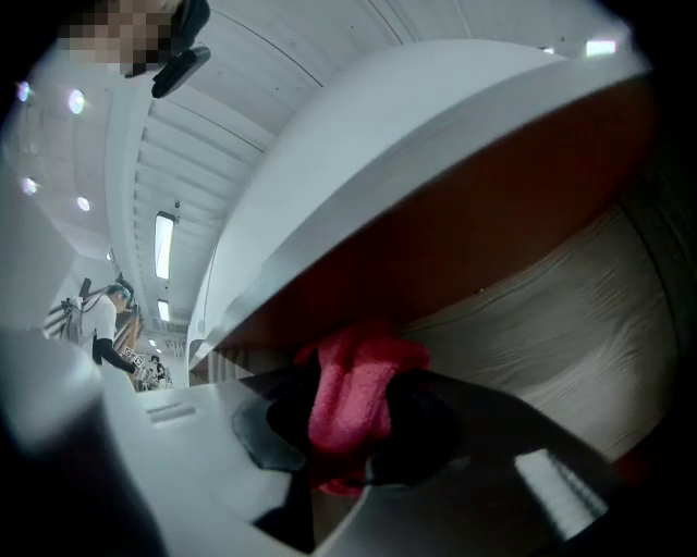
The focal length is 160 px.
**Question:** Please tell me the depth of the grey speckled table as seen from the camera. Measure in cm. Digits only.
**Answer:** Not in frame

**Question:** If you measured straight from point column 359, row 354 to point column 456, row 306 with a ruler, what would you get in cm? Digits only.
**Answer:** 9.0

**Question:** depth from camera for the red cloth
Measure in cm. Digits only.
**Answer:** 7.4

